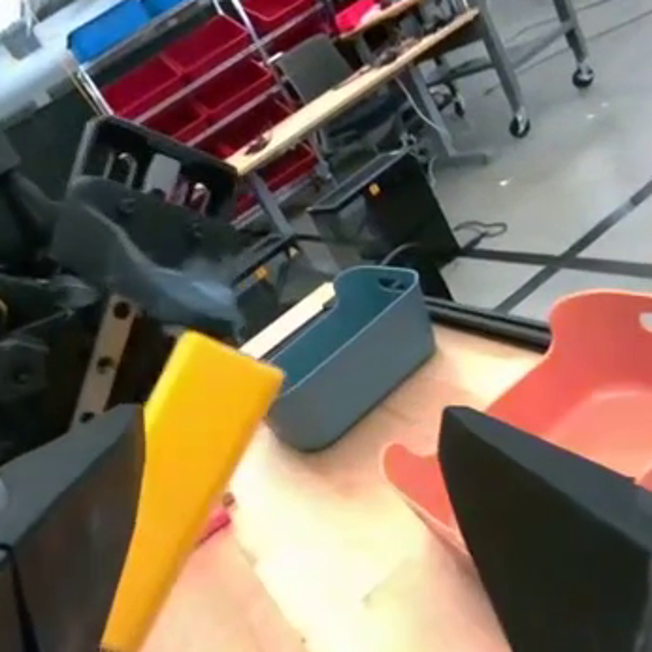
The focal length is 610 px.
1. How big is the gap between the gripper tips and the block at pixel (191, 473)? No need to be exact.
Estimated at 37mm.
